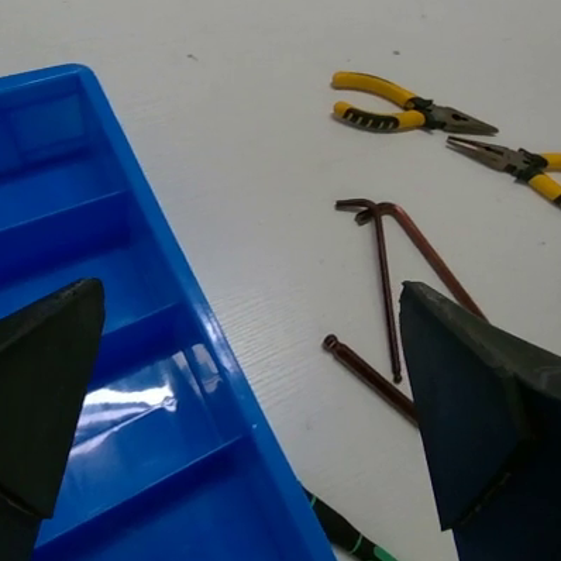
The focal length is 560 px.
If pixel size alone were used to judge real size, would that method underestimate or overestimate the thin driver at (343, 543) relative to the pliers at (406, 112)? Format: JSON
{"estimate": "overestimate"}
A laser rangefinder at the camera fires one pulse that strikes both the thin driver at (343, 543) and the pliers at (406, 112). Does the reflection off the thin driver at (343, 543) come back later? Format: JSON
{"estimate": "no"}
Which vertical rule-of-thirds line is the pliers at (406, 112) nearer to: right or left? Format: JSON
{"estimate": "right"}
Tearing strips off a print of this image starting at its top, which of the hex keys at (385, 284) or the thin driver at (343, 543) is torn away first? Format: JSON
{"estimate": "the hex keys"}
